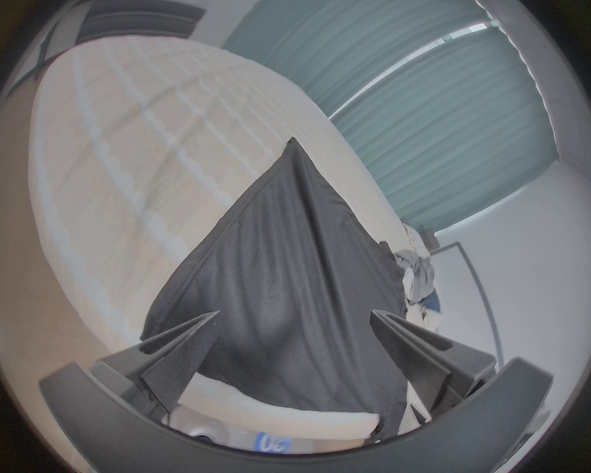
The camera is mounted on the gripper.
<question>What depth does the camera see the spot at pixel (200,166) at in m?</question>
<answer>0.16 meters</answer>
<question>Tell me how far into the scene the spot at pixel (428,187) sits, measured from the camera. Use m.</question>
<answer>1.29 meters</answer>
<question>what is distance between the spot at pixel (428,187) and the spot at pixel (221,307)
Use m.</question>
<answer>1.92 meters</answer>
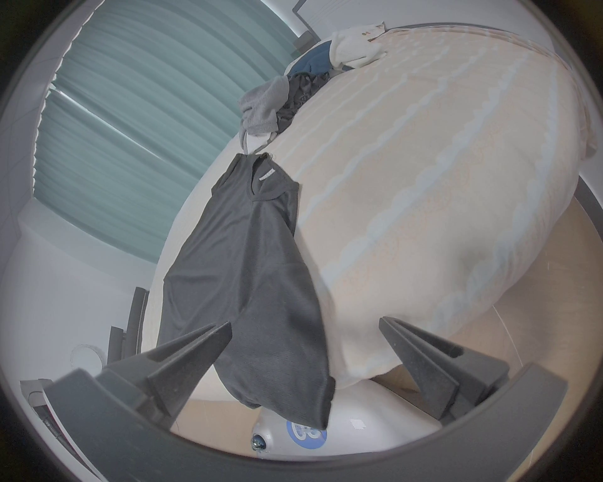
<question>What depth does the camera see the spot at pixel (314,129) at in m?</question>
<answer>0.26 meters</answer>
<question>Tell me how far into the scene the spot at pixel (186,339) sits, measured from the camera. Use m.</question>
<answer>0.06 meters</answer>
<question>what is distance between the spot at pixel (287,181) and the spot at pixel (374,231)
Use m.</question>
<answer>0.15 meters</answer>
